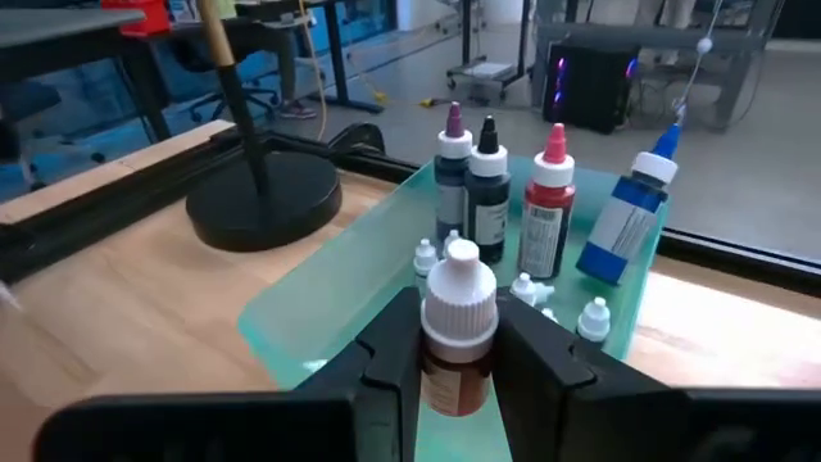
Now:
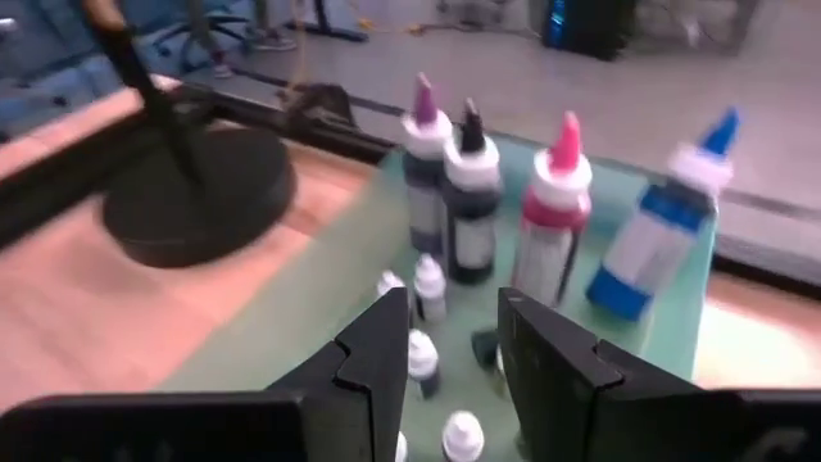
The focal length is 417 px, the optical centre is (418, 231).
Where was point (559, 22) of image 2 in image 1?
[557, 98]
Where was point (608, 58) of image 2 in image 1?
[606, 131]
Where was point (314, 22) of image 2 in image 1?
[334, 95]
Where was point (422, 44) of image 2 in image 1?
[433, 115]
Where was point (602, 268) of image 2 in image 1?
[587, 243]
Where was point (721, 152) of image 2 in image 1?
[669, 156]
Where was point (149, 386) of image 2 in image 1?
[231, 328]
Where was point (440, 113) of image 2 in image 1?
[464, 127]
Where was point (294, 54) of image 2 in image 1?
[315, 121]
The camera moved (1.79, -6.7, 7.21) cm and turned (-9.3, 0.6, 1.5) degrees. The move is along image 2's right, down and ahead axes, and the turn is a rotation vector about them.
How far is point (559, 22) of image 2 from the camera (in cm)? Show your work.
Same point in image 1: (557, 98)
Lens distortion: small
Corrected for the turn = (557, 98) rotated by (9.3, -0.6, -1.5) degrees = (557, 15)
Parallax in y = 15 − 22 = -7 px, too small to triangulate
Depth by eye ≈ 230.2 cm
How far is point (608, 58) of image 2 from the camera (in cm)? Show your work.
Same point in image 1: (606, 131)
Lens distortion: small
Corrected for the turn = (606, 131) rotated by (9.3, -0.6, -1.5) degrees = (607, 51)
Parallax in y = 51 − 58 = -7 px, too small to triangulate
Depth by eye ≈ 225.9 cm
